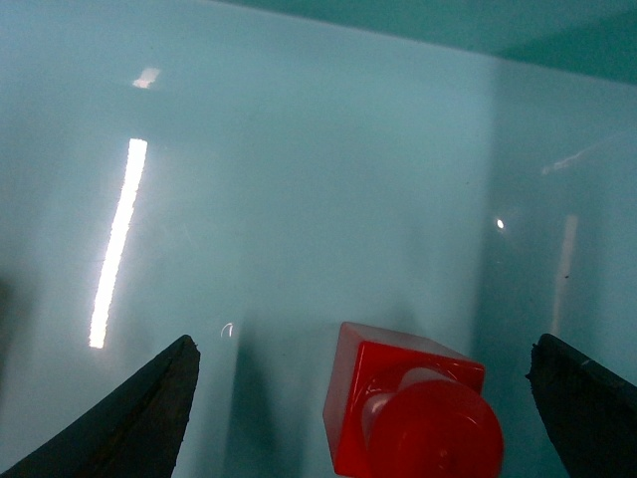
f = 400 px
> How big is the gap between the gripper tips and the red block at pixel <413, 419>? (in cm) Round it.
3 cm.
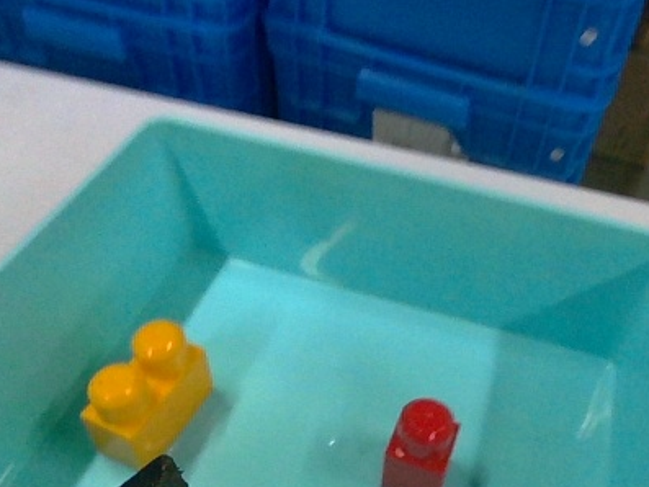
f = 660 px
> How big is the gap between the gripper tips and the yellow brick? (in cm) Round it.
24 cm.
